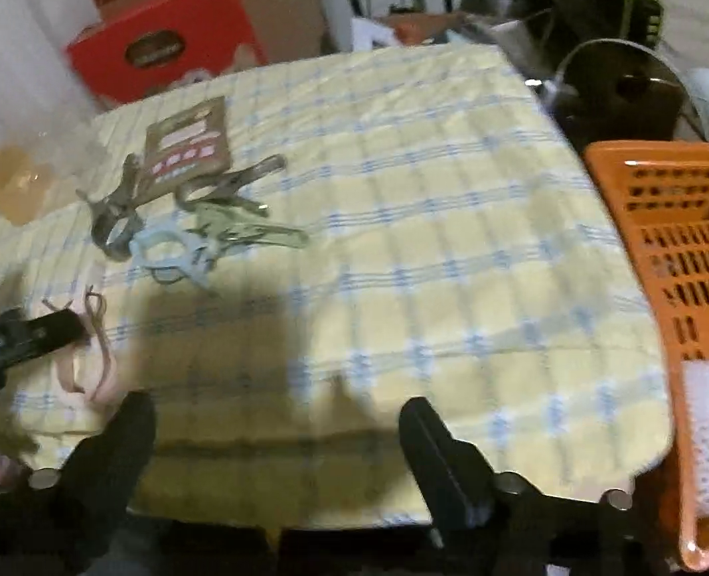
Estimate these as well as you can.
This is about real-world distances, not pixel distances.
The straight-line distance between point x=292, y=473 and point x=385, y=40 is twenty-eight inches.
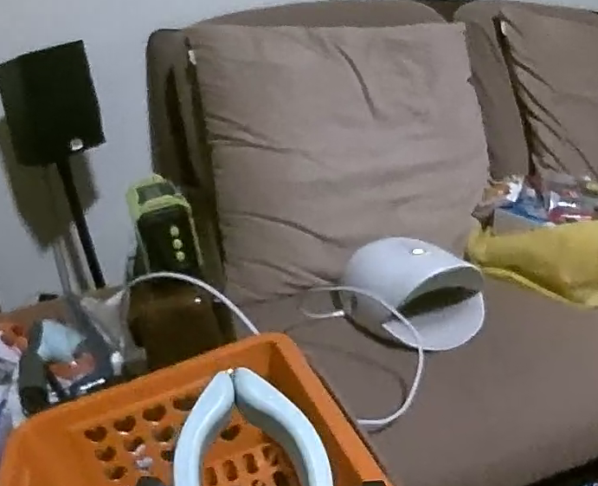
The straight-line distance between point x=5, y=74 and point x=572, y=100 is forty-five inches.
